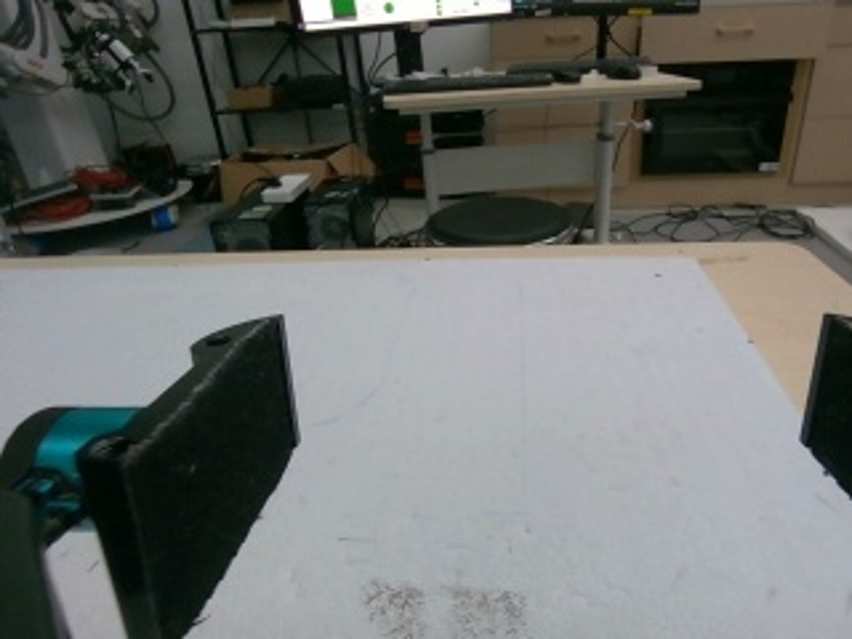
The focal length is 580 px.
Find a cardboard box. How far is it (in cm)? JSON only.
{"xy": [331, 161], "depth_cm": 252.9}
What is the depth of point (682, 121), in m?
2.574
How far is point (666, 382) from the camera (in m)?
0.286
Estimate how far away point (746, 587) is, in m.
0.181
